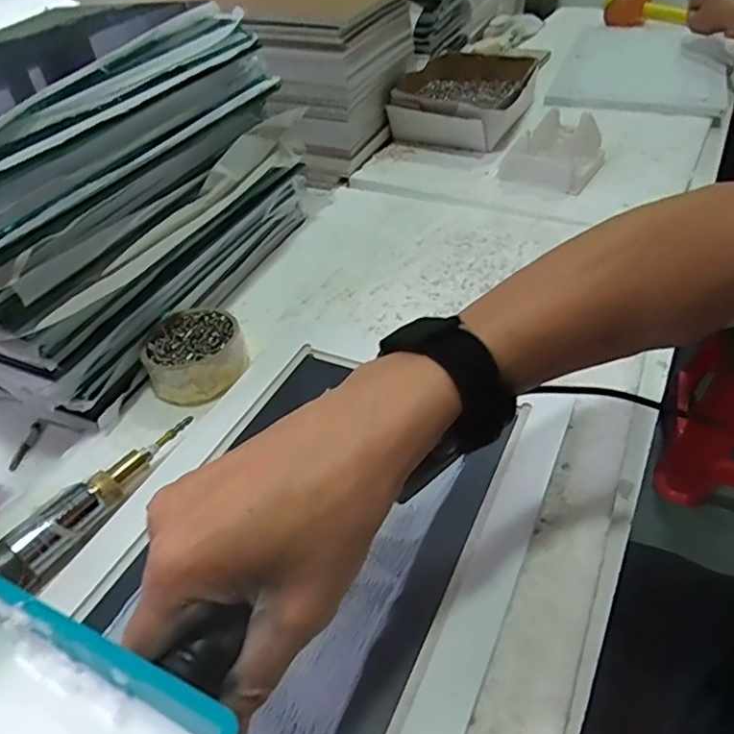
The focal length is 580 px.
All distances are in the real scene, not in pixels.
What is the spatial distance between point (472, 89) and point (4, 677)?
1.010 meters

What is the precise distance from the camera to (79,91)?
0.441m

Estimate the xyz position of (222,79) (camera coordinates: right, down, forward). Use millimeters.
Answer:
(-135, -269, 546)

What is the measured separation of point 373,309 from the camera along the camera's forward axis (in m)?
0.573

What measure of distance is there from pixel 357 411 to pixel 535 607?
19.7 centimetres

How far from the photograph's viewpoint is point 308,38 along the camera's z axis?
69.9 cm

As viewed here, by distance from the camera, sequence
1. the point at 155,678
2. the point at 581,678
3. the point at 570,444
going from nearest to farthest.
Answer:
1. the point at 155,678
2. the point at 581,678
3. the point at 570,444

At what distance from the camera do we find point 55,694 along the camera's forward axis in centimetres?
17.1

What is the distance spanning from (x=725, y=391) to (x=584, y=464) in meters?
1.123

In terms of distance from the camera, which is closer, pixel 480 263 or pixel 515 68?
pixel 480 263

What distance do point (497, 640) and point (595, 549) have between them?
0.288ft

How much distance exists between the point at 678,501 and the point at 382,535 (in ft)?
4.397

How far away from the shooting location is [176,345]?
513 mm

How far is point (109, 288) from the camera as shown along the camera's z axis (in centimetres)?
46.9

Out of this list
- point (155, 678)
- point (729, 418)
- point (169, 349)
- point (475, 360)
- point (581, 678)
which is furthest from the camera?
point (729, 418)

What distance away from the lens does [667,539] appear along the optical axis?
53.32 inches

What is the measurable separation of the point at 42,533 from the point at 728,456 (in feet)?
4.789

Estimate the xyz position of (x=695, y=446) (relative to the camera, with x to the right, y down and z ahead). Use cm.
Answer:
(78.7, 19.0, 139.9)

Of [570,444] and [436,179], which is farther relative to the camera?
[436,179]

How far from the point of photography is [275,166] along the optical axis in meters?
0.602

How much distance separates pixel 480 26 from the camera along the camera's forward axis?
1365 millimetres

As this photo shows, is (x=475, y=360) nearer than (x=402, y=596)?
Yes

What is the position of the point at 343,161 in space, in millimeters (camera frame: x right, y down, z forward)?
(-32, -278, 790)
